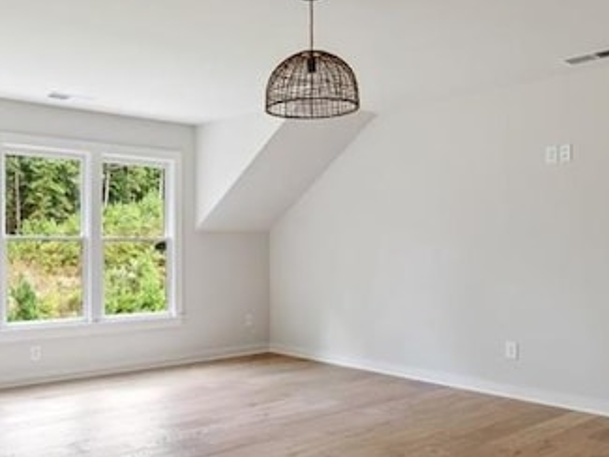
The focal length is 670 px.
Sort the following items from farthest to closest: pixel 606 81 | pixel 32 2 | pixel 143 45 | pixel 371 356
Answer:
pixel 371 356 → pixel 606 81 → pixel 143 45 → pixel 32 2

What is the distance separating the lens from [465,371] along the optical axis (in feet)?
18.8

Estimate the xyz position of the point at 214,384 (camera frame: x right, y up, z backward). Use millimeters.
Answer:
(-774, -1334, -5619)

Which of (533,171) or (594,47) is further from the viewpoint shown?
(533,171)

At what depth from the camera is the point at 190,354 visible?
6.69 meters

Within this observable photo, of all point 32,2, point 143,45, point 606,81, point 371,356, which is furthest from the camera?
point 371,356

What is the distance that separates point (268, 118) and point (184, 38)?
6.71 feet

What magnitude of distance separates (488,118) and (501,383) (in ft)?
6.90

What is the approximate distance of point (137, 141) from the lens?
20.5 ft

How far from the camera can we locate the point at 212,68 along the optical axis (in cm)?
462

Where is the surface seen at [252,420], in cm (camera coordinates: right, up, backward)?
(-37, -131, -454)

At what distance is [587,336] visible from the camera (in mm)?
5096

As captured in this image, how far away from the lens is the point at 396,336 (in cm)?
621

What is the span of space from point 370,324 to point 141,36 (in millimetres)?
3634

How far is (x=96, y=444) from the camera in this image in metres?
3.87

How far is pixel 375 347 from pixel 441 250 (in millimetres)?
1150

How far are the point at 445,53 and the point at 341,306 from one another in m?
2.92

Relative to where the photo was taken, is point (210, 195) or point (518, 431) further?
point (210, 195)

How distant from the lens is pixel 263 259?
741 centimetres

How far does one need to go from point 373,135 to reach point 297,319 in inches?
83.4

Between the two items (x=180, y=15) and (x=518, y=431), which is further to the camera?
(x=518, y=431)

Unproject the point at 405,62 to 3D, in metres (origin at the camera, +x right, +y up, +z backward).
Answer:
(0.68, 1.14, -4.72)

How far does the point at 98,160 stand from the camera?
19.5 feet
